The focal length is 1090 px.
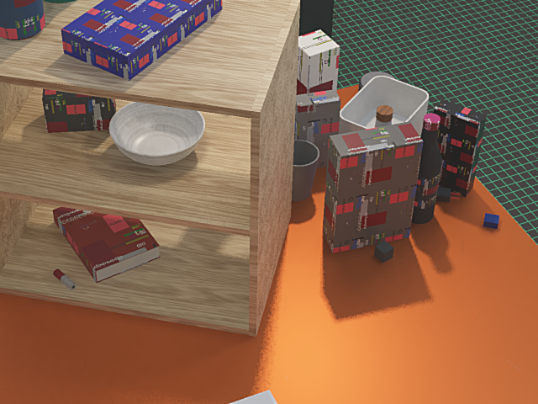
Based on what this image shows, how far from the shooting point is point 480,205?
2134 millimetres

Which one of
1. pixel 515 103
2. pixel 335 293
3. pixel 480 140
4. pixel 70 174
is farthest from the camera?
pixel 515 103

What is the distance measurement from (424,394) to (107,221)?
661mm

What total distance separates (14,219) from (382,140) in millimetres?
680

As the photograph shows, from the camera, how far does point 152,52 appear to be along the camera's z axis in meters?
1.626

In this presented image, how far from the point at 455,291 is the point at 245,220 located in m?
0.459

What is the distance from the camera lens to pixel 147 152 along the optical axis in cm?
184.1

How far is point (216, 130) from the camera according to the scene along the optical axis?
6.226 ft

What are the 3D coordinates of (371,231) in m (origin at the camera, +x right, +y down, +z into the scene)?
(0.191, 0.054, 2.019)

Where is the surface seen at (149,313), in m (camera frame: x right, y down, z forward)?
(-0.208, 0.193, 1.890)

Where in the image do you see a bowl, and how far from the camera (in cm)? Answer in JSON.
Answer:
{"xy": [156, 132], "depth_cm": 188.1}

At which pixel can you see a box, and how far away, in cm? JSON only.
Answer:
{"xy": [318, 119], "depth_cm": 212.7}

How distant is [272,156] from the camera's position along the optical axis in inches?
68.58

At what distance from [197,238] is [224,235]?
0.051 m

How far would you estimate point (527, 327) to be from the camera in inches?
74.72

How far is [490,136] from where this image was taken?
3.695 meters

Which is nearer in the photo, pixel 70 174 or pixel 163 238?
pixel 70 174

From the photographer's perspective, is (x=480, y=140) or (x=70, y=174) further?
(x=480, y=140)

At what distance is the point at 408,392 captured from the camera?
1.787 m
